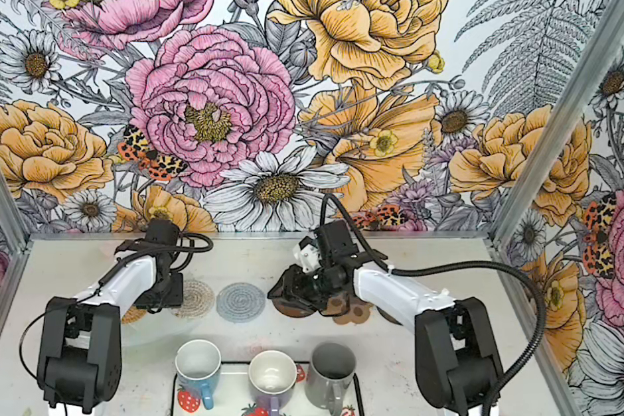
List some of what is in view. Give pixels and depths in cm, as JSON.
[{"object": "grey mug", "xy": [332, 362], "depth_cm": 90.8}, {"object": "blue grey woven coaster", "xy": [237, 302], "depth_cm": 110.9}, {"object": "blue floral mug", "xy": [197, 361], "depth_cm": 94.2}, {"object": "purple white mug", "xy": [273, 372], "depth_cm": 93.1}]
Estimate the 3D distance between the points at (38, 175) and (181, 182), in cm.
32.8
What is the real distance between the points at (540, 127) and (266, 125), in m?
0.58
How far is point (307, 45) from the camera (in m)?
0.94
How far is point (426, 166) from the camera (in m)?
1.14
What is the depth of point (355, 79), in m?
0.98
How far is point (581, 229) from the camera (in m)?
1.01
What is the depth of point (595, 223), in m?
0.96
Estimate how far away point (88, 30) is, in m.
0.92
